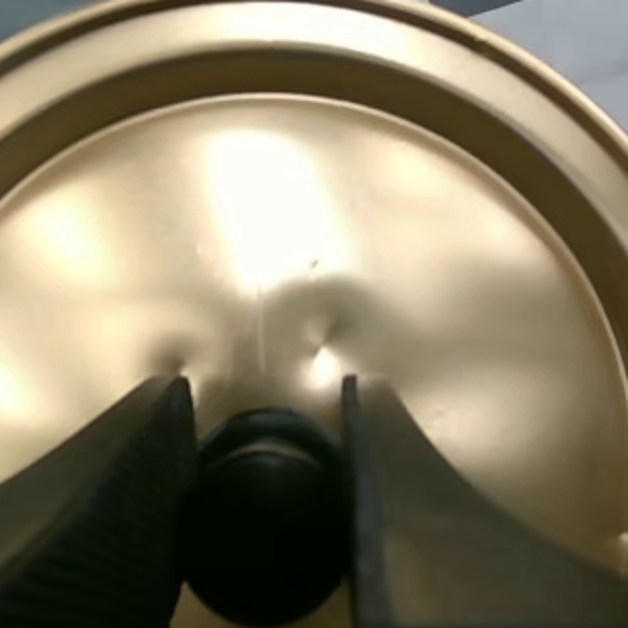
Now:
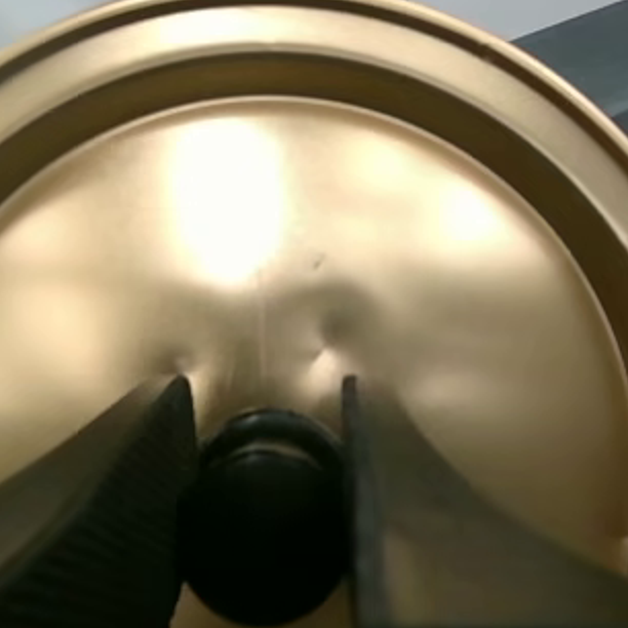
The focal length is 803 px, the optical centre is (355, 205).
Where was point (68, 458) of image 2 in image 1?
on the gripper
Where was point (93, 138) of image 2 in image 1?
moved
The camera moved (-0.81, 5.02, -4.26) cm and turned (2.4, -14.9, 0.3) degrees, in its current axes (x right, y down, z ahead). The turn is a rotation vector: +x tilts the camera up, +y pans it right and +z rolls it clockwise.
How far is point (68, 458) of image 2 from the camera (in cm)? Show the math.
In image 1: it moves with the camera, so can't triangulate
Depth: about 9.2 cm
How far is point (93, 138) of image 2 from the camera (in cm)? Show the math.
In image 1: it moved, so can't triangulate
Depth: about 14.9 cm
